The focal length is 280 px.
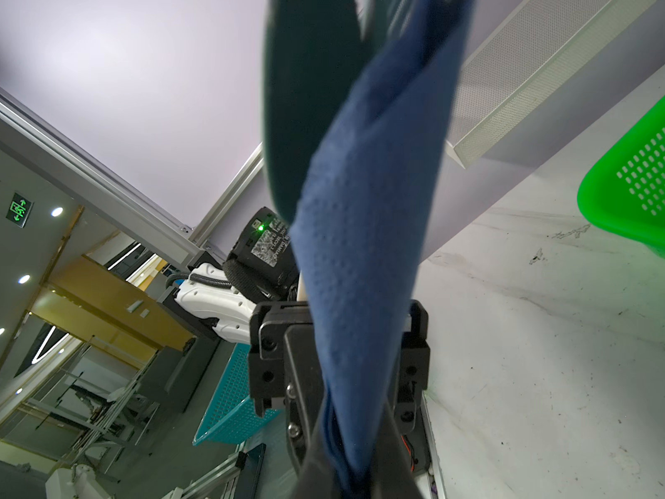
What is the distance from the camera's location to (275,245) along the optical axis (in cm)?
23.1

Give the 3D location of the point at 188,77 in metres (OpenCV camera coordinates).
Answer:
(-0.263, -0.296, 0.527)

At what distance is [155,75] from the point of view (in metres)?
0.531

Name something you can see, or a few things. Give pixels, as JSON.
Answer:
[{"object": "napkin", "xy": [363, 258]}]

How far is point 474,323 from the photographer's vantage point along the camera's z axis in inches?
16.45

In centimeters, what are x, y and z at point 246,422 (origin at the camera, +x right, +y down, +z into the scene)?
(-19.7, 37.8, 68.0)

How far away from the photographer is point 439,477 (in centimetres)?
33.3

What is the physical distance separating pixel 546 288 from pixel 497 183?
0.268 metres

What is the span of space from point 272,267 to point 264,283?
0.014 metres

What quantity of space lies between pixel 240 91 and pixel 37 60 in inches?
14.52

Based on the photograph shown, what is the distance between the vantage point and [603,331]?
0.282 m

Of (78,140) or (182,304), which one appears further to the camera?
(78,140)

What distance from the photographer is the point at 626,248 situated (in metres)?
0.310

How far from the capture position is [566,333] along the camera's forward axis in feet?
1.016

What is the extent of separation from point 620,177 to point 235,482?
864 millimetres

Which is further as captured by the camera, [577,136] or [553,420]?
[577,136]

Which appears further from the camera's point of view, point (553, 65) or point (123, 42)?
point (123, 42)

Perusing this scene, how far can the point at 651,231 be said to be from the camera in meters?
0.214
